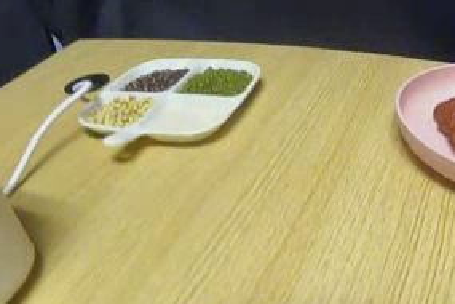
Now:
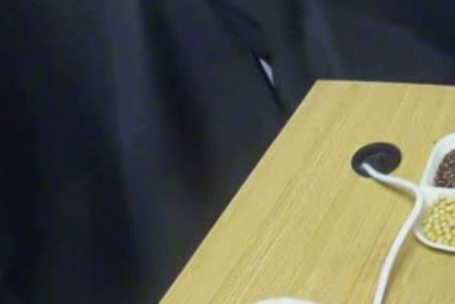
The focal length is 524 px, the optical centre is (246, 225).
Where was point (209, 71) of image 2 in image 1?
[2, 37]
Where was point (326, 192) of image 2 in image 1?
[32, 106]
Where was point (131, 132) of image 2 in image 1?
out of view
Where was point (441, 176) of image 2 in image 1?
[125, 87]
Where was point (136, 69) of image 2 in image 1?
out of view
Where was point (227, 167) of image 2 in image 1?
hidden
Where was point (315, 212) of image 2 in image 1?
[16, 118]
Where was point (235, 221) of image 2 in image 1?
out of view
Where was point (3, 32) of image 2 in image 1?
out of view
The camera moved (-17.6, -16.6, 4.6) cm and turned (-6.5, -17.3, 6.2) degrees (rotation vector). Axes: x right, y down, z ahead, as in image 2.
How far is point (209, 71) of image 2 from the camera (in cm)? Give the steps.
Same point in image 1: (2, 37)
Lens distortion: too large to triangulate
Depth ≈ 86.5 cm
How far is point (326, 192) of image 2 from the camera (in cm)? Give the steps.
Same point in image 1: (32, 106)
Lens distortion: too large to triangulate
Depth ≈ 54.4 cm
